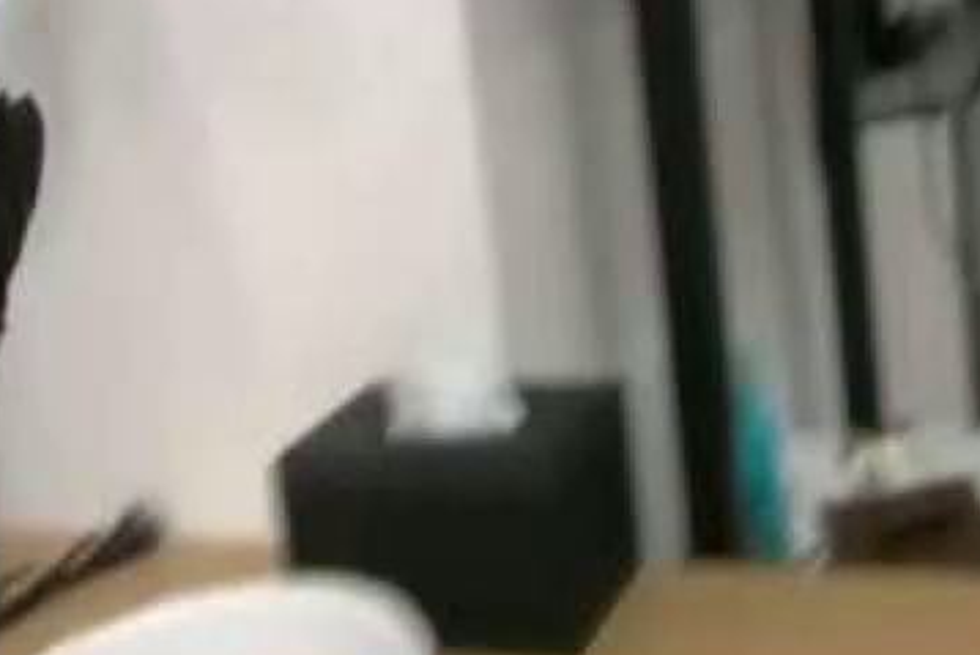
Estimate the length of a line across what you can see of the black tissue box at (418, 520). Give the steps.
True span ≈ 22.0 cm
Edge pixels: (286, 520), (633, 520)
Span in pixels = 633 - 286 = 347 px
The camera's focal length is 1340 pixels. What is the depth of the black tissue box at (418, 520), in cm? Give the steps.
Distance from the camera = focal length * true span / span in pixels = 1340 * 22.0 / 347 = 85.0 cm
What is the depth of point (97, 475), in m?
1.104
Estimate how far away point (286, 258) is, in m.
0.991
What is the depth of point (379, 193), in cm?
94.9
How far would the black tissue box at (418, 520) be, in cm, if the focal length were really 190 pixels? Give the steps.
Distance from the camera = focal length * true span / span in pixels = 190 * 22.0 / 347 = 12.0 cm
